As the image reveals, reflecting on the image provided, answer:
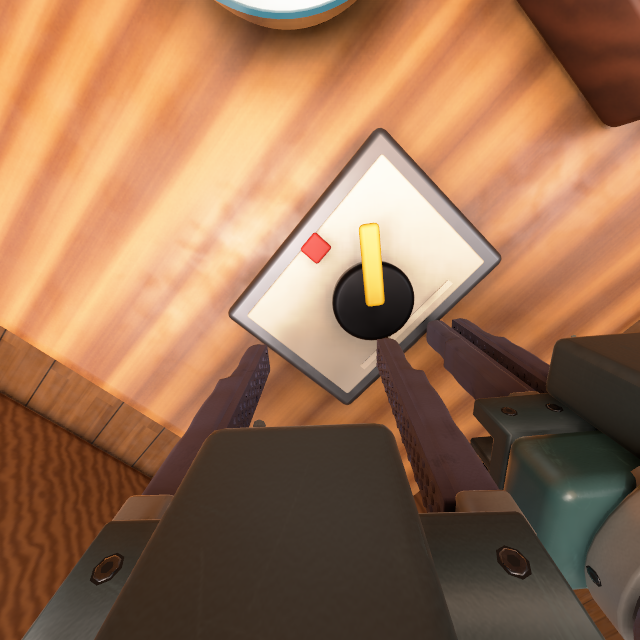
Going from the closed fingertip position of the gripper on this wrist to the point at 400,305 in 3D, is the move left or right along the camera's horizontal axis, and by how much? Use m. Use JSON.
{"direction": "right", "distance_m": 0.051}

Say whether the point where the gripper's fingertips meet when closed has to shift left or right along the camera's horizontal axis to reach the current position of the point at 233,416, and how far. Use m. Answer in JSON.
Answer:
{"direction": "left", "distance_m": 0.033}

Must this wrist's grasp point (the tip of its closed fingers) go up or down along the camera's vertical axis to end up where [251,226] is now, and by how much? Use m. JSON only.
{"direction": "up", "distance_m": 0.091}

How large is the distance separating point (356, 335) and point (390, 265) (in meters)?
0.050

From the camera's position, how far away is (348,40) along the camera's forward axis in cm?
18.6

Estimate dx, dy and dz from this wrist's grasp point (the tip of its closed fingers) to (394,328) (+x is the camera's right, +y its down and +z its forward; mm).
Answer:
(48, -14, 27)

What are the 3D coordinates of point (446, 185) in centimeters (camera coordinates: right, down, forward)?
(9.3, -9.9, 21.4)

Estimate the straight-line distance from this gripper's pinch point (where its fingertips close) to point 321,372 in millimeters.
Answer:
70

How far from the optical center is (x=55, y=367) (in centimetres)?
105.7

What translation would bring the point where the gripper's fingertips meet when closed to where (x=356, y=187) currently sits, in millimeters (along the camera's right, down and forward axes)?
(22, -106, 23)

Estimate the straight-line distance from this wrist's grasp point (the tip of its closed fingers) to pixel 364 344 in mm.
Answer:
68

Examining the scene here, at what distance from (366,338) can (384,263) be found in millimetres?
51

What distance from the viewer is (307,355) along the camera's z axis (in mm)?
229

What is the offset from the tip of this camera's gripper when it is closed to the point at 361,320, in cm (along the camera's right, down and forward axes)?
(2.6, -2.0, 2.5)

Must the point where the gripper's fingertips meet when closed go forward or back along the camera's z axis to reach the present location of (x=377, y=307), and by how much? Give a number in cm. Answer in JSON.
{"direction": "forward", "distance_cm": 2.2}

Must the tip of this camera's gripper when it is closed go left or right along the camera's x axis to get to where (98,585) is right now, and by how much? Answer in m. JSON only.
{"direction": "left", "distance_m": 0.037}

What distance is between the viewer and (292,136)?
0.203m

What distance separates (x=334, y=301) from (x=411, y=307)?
0.165ft

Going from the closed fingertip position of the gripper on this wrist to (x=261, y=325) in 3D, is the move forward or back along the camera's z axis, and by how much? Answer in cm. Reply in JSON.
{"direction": "forward", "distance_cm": 5.3}

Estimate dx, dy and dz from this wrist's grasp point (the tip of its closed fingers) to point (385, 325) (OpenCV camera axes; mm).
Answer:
(42, -16, 26)
